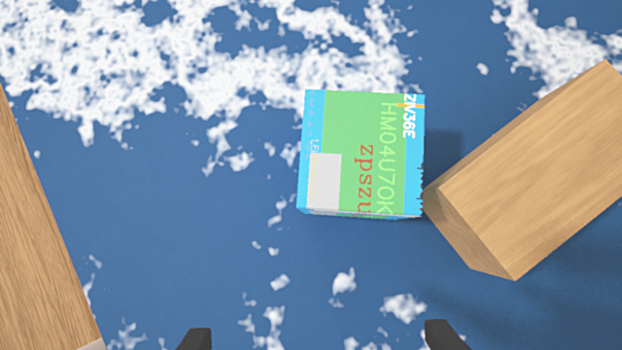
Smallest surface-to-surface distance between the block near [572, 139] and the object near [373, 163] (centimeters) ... 1.4
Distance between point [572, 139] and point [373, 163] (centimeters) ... 13.2
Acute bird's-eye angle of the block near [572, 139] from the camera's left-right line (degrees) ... 37
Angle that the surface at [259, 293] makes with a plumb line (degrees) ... 90
